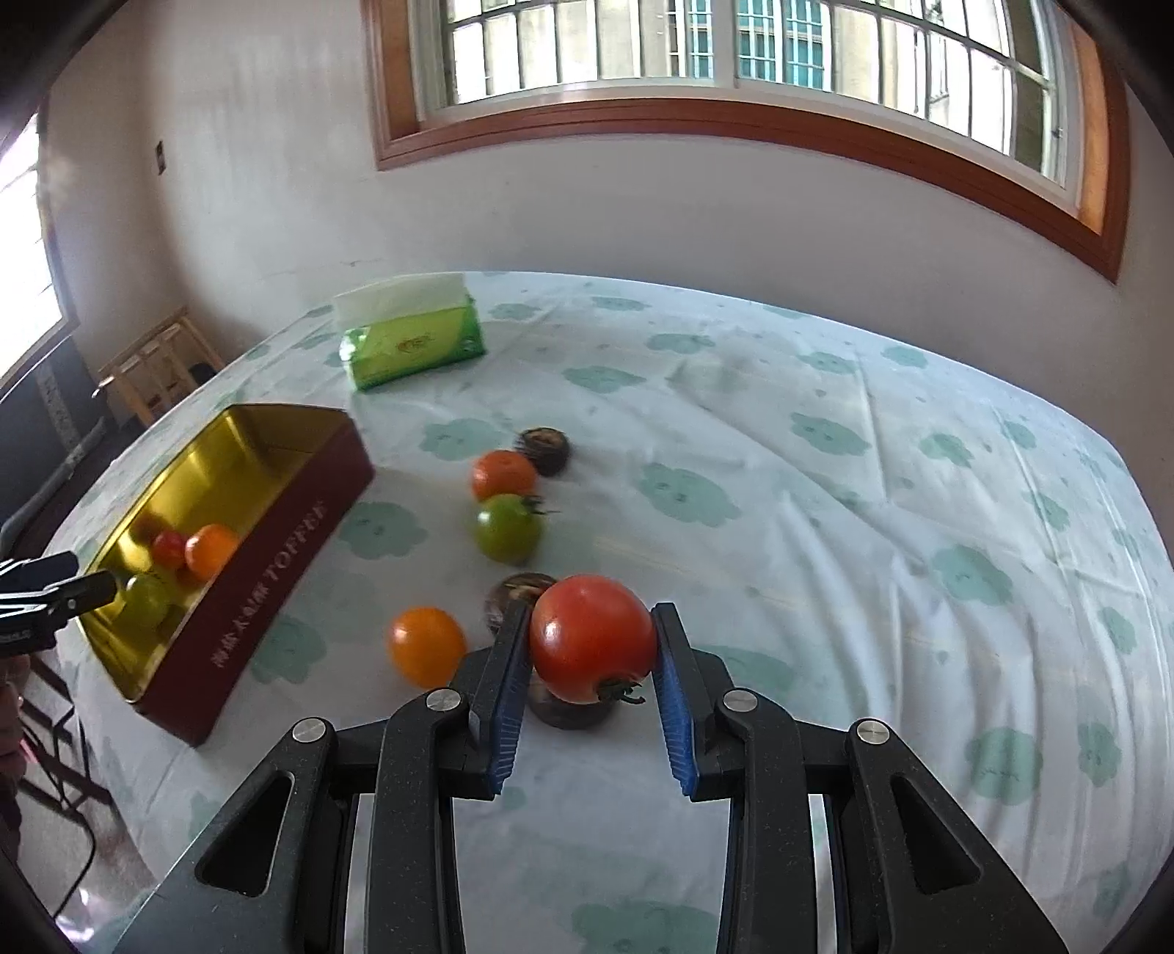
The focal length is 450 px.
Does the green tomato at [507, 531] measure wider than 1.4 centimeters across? yes
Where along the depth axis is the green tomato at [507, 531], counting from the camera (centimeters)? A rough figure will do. 22
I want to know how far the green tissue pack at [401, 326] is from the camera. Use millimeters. 365
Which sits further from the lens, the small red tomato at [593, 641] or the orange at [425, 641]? orange
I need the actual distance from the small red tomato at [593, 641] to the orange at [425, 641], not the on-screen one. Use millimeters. 105
